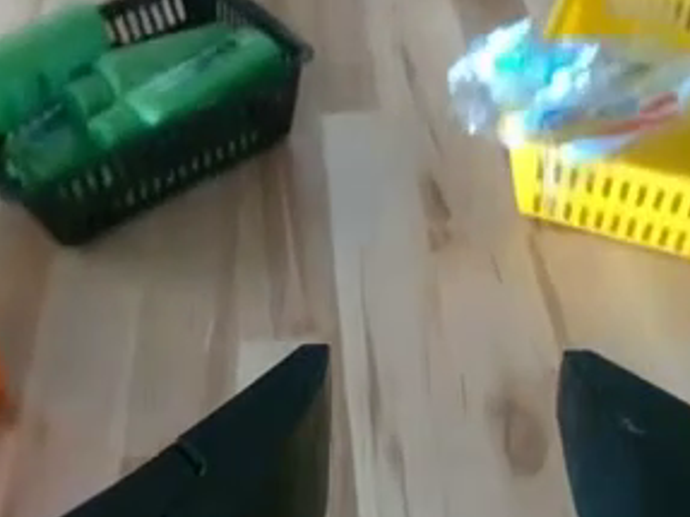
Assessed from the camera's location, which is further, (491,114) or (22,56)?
(22,56)

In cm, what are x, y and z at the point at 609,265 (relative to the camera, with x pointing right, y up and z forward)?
(11.9, -0.3, 34.4)

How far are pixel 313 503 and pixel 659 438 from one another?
1.59 inches

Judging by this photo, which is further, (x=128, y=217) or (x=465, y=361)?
(x=128, y=217)

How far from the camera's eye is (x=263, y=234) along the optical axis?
1.220 feet

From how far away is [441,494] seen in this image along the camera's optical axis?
28.2 centimetres

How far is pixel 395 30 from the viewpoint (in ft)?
1.552

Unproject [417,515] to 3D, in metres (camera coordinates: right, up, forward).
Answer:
(0.026, -0.092, 0.278)

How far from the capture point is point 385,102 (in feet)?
1.407

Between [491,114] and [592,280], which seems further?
[592,280]

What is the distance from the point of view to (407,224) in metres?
0.370

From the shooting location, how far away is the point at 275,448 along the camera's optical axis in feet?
0.247

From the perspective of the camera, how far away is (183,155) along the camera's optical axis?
1.212 ft

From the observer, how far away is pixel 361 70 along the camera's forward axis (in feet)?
1.477

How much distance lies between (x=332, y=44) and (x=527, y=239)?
18.6cm

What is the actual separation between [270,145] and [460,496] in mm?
208

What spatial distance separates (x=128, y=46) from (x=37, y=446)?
0.194m
